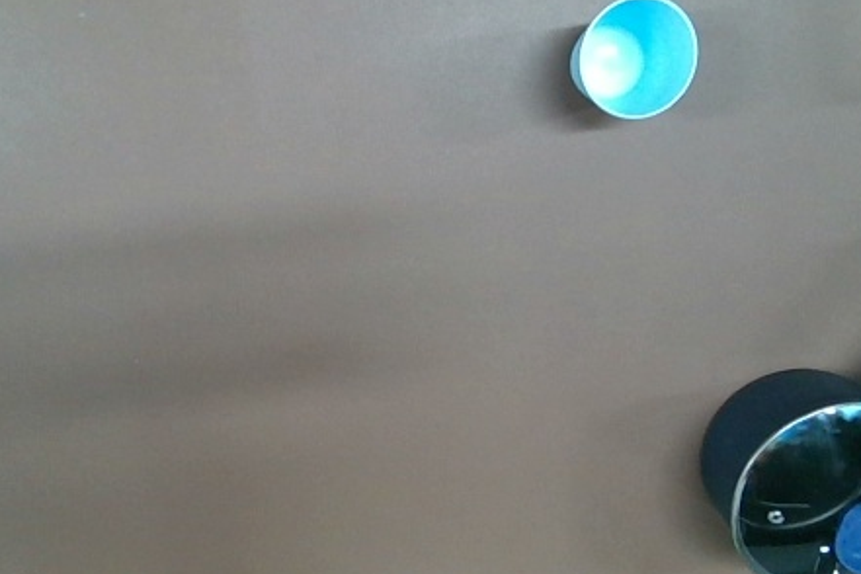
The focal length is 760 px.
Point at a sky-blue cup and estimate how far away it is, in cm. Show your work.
Location: (635, 57)
Endpoints: (594, 101), (684, 11)
Span in pixels = sqrt((684 - 594)**2 + (101 - 11)**2) = 127 px
Physical span ~ 8.4 cm
Depth = focal length * physical span / span in pixels = 760 * 8.4 / 127 = 50.3 cm
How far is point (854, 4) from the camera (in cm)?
55.2
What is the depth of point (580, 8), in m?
0.56
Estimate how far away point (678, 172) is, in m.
0.59
